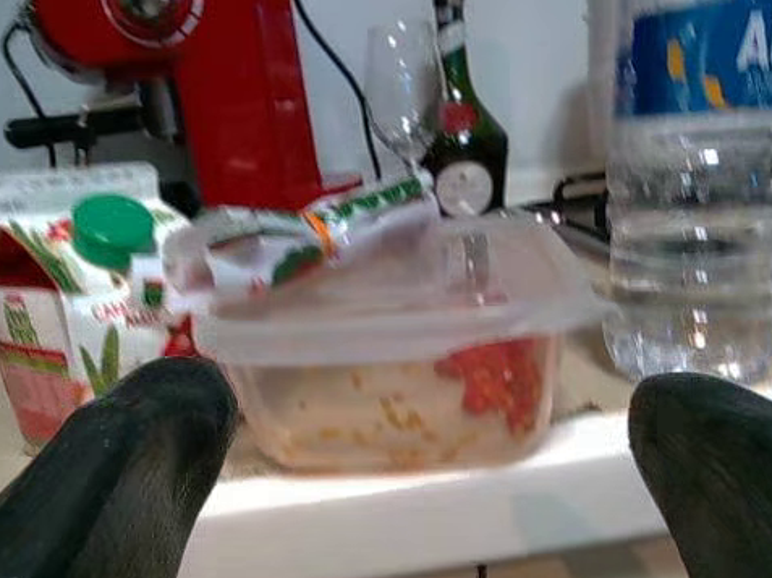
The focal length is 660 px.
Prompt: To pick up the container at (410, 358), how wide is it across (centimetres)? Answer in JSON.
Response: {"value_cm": 11.7}

